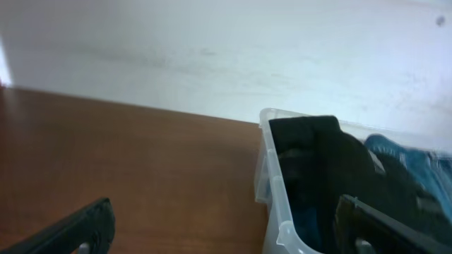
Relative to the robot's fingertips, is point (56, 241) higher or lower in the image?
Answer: lower
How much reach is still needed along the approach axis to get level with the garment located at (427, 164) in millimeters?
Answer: 230
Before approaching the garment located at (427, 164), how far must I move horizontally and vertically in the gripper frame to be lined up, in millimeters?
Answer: 322 right, 141 down
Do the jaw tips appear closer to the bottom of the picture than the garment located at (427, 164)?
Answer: yes
